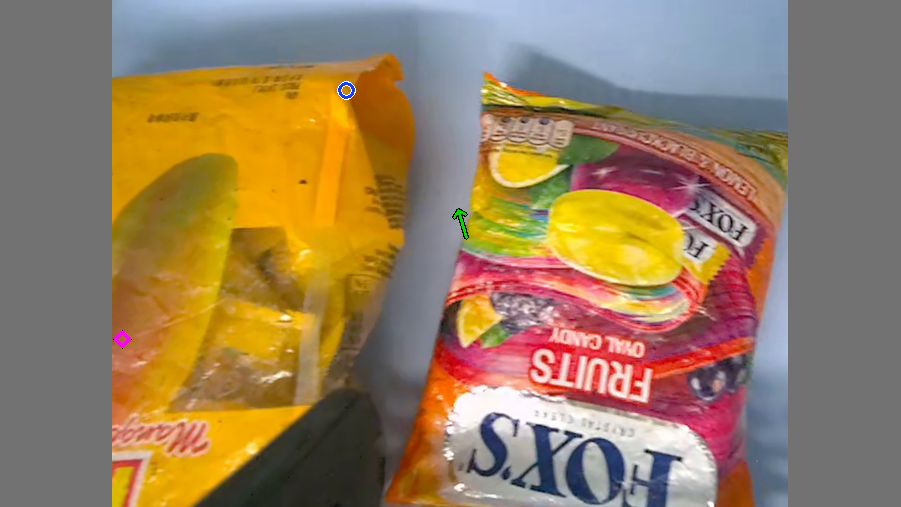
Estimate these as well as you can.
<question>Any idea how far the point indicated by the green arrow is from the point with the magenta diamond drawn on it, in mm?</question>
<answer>114 millimetres</answer>
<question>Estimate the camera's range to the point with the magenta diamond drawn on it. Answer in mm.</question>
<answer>251 millimetres</answer>
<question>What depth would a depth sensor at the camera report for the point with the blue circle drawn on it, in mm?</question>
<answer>253 millimetres</answer>
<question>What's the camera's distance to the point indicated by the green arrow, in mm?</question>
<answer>278 millimetres</answer>
